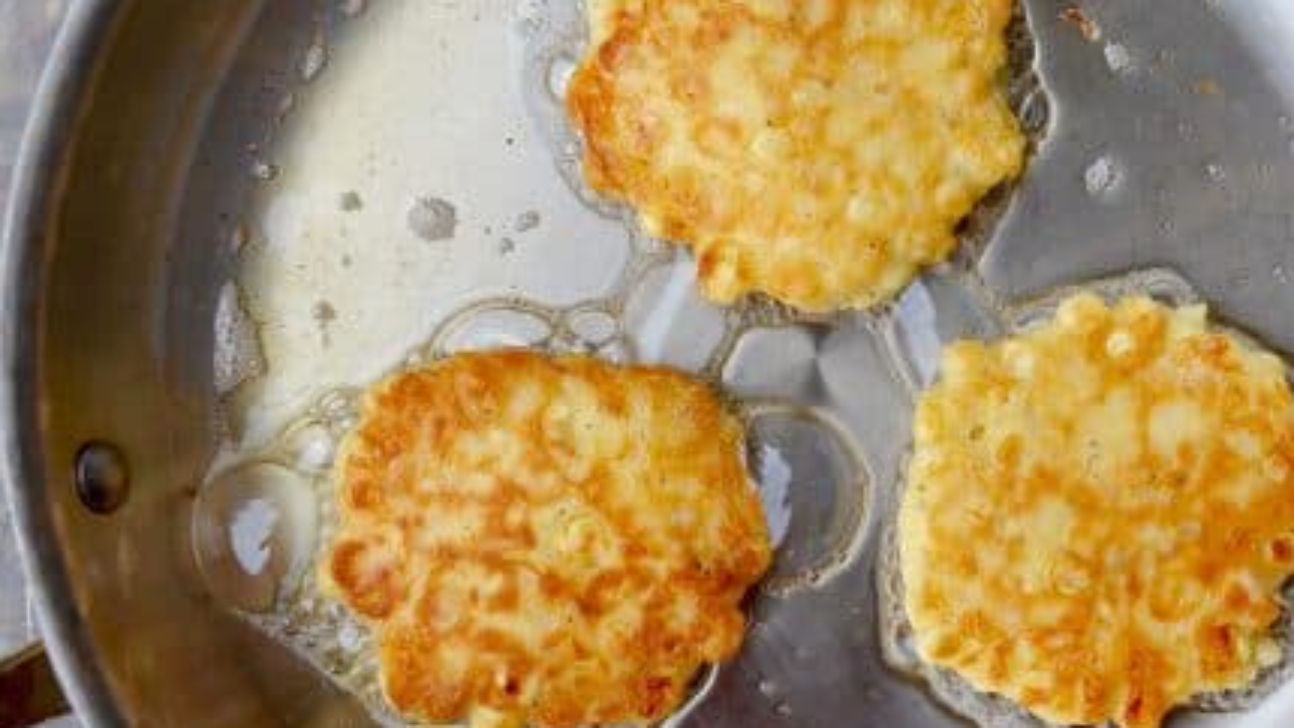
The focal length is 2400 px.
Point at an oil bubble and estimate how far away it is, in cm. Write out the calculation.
Position in the image: (254, 533)
Endpoints: (236, 609), (272, 464)
Apparent size = √((272 − 236)² + (609 − 464)²) = 149 px
Real size ≈ 2.8 cm
Depth = focal length × real size ÷ apparent size = 2400 × 2.8 ÷ 149 = 45.1 cm
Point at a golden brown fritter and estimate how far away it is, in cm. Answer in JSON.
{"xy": [795, 82], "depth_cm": 44.0}
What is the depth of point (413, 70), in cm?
45.9
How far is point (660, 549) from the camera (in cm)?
44.0
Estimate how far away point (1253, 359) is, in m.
0.452
